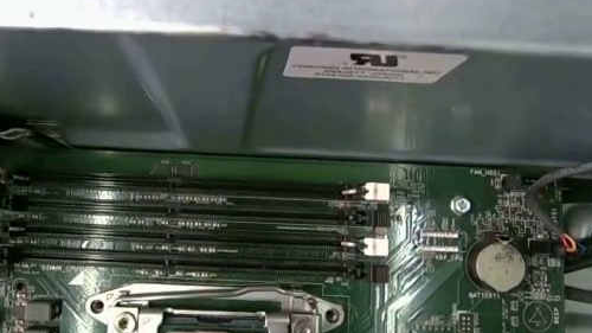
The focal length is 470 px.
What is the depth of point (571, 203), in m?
0.210
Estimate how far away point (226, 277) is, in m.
0.188
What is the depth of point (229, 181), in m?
0.191
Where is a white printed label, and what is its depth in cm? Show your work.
Location: (335, 63)
Edge pixels: (287, 60), (453, 69)
Size in the image = √((453 − 287)² + (69 − 60)²) = 166 px
True size ≈ 3.0 cm
Depth = focal length × true size ÷ size in the image = 470 × 3.0 ÷ 166 = 8.5 cm
